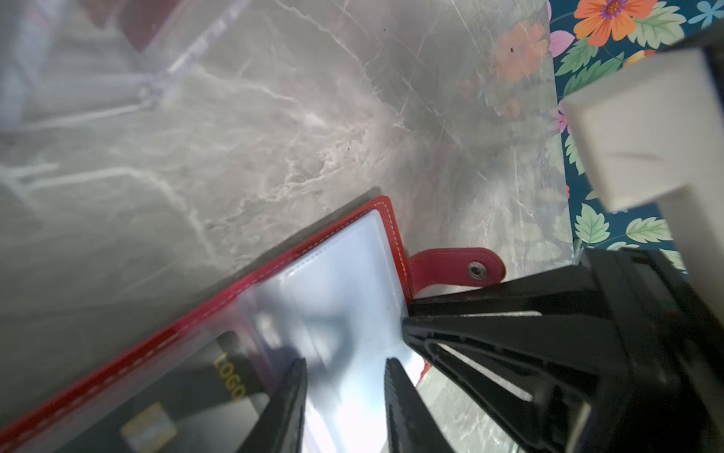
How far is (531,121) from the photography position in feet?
1.074

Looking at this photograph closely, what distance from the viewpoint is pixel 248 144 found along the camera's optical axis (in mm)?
94

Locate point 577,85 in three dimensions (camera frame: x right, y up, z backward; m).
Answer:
(0.398, 0.232, -0.441)

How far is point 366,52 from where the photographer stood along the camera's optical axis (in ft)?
0.444

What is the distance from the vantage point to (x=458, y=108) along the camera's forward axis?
0.200m

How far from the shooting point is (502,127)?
25.9cm

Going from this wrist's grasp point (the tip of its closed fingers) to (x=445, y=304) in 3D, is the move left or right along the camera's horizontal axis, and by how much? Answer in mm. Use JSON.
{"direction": "right", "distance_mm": 50}

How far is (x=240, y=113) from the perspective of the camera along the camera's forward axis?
0.305ft

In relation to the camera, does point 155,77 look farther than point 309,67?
No

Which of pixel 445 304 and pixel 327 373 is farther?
pixel 445 304

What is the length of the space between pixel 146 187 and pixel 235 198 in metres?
0.025

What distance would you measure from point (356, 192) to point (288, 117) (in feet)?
0.148

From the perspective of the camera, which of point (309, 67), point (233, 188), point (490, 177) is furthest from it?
point (490, 177)

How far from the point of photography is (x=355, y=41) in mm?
131

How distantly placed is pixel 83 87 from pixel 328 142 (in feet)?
0.260

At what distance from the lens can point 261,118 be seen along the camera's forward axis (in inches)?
3.85

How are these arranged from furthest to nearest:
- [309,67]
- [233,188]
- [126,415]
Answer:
[309,67] > [233,188] > [126,415]

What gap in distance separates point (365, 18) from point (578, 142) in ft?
0.386

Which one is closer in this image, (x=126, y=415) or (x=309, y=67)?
(x=126, y=415)

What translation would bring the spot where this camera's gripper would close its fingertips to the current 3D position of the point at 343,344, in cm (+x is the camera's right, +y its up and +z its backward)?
(-0.2, 0.2, -2.0)

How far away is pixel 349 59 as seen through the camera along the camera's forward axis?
0.127 metres

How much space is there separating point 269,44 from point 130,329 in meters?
0.104

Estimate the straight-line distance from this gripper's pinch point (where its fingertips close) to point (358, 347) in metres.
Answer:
0.026

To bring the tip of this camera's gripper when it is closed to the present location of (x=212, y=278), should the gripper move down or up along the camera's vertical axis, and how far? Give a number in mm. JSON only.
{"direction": "up", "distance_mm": 35}

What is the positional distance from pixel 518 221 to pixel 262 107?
293 millimetres

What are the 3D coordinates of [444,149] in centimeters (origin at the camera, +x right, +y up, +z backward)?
(6.9, 5.3, -18.4)

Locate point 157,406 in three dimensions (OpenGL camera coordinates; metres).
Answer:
(-0.053, -0.046, -0.069)
